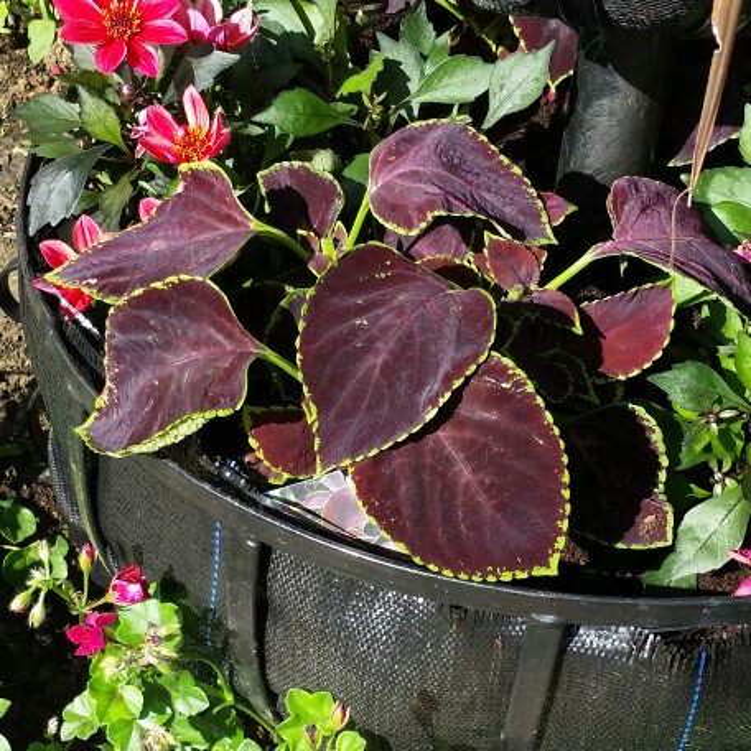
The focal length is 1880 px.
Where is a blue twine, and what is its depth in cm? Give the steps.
Pixel: (214, 582)
Edge pixels: (208, 648), (219, 522)
Apparent size = sqrt((219 - 208)^2 + (648 - 522)^2) = 126 px
Physical size: about 6.8 cm
Distance = focal length * physical size / apparent size = 1880 * 6.8 / 126 = 101.5 cm
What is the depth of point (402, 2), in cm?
115.9
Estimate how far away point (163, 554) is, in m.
1.069
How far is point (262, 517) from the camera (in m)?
0.958
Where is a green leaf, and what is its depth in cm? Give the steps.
Pixel: (303, 114)
Edge pixels: (259, 112), (351, 114)
Apparent size = sqrt((351 - 259)^2 + (114 - 112)^2) = 92 px
Physical size: about 5.2 cm
Distance = focal length * physical size / apparent size = 1880 * 5.2 / 92 = 106.3 cm
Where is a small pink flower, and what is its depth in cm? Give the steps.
Pixel: (63, 256)
Edge pixels: (63, 313), (83, 214)
Apparent size = sqrt((83 - 63)^2 + (313 - 214)^2) = 101 px
Physical size: about 5.5 cm
Distance = focal length * physical size / apparent size = 1880 * 5.5 / 101 = 102.4 cm
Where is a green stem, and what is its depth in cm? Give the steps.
Pixel: (228, 690)
Edge pixels: (183, 653), (275, 738)
Apparent size = sqrt((275 - 183)^2 + (738 - 653)^2) = 125 px
Physical size: about 7.4 cm
Distance = focal length * physical size / apparent size = 1880 * 7.4 / 125 = 111.3 cm
